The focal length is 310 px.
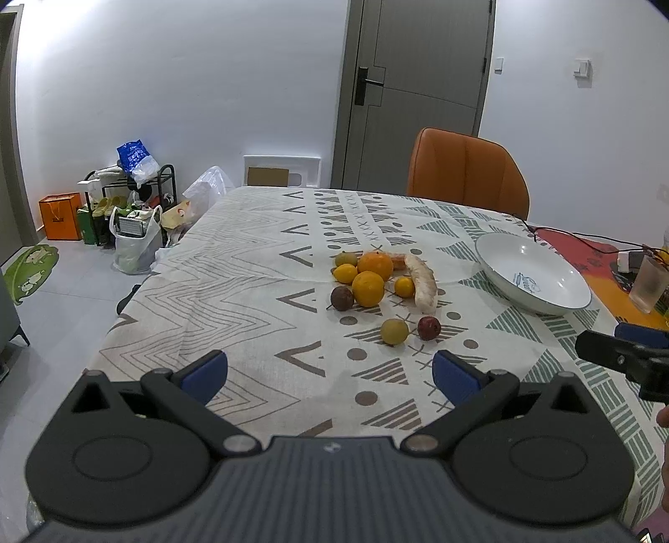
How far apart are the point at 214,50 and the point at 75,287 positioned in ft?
5.108

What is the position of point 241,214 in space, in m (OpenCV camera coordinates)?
(-0.153, -0.109, 0.503)

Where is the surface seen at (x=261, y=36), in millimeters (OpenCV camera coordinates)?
(-390, -1332, 1293)

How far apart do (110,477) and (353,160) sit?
185.5cm

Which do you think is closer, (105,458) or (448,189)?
(105,458)

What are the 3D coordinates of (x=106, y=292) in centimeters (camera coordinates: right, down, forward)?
(-120.0, 7.1, 133.9)

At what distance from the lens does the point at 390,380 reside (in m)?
0.252

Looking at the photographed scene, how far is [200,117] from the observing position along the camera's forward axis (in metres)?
1.524

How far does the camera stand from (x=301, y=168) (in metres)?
1.724

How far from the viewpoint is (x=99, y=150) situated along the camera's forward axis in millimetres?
1516

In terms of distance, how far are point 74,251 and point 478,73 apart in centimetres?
289.1

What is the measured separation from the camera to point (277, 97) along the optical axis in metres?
1.509

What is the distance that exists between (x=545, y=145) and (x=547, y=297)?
3.721 ft

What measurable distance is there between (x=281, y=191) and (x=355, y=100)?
125.7cm

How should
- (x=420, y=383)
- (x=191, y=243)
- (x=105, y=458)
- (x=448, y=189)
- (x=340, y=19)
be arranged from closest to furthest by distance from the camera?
(x=105, y=458) < (x=420, y=383) < (x=191, y=243) < (x=448, y=189) < (x=340, y=19)

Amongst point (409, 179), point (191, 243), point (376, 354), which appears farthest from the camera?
point (409, 179)

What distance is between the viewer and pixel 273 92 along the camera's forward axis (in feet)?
4.891

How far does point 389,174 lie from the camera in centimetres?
178.8

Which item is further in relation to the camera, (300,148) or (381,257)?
(300,148)

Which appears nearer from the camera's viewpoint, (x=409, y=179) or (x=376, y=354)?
(x=376, y=354)

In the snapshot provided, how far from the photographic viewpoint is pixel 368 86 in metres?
1.493

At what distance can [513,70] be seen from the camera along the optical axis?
46.25 inches

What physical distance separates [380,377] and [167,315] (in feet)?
0.709
